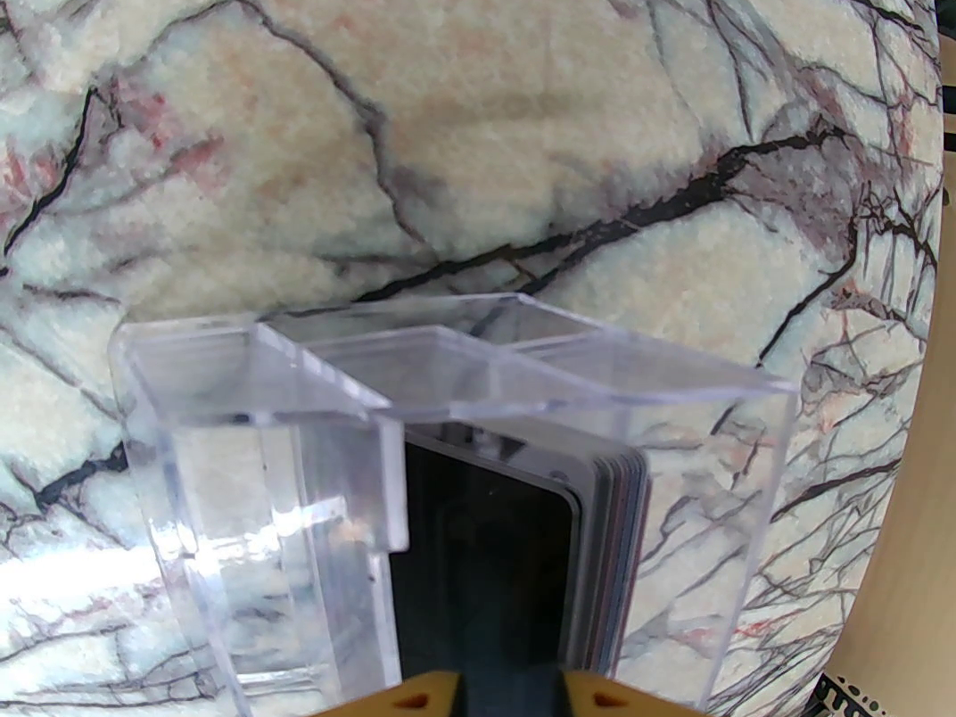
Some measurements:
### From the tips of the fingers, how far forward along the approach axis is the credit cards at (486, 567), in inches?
About 0.2 in, forward only.

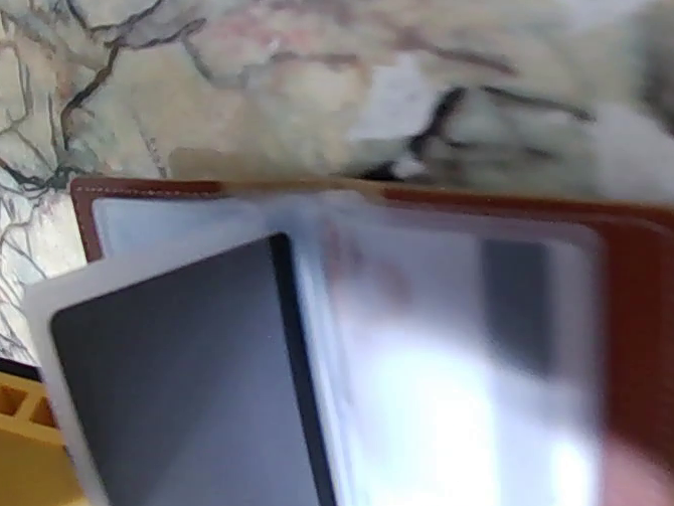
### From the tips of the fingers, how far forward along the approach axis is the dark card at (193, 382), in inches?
About 1.1 in, forward only.

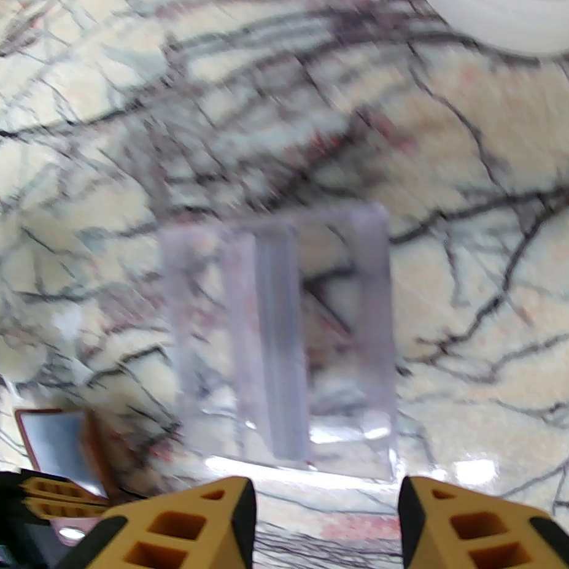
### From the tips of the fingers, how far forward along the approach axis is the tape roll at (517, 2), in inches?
About 5.0 in, forward only.

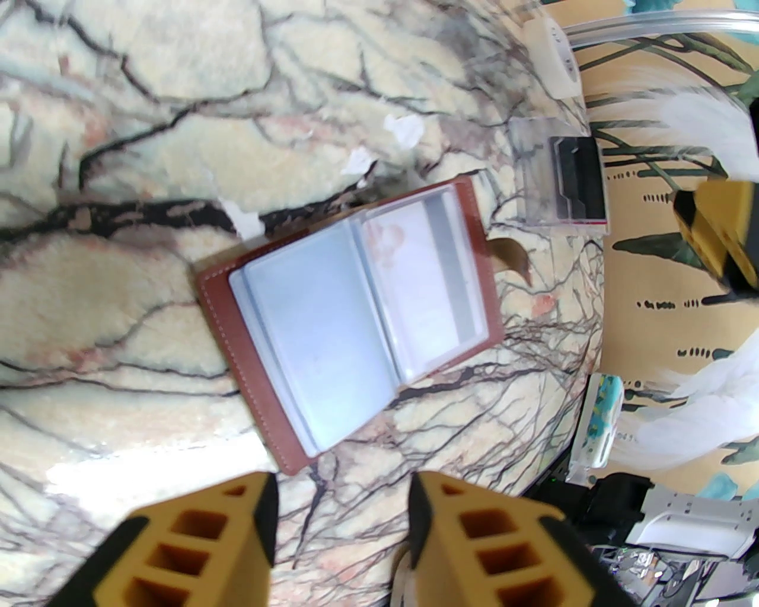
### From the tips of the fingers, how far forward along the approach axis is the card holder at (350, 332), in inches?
About 3.8 in, forward only.

